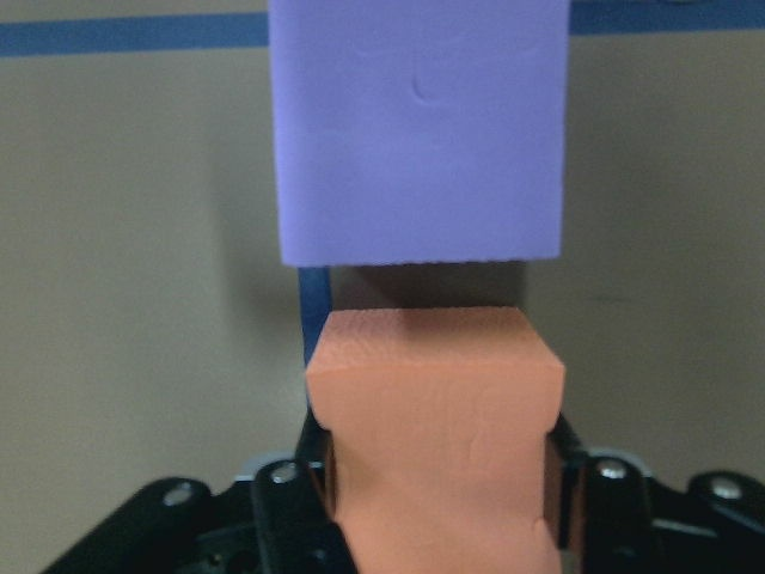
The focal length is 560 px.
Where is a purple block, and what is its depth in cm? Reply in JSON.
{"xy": [418, 108], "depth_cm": 11.2}
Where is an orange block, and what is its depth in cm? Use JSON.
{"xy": [436, 401], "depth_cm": 13.4}
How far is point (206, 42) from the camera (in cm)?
17.0
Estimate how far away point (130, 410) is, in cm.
19.2
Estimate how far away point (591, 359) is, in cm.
18.6
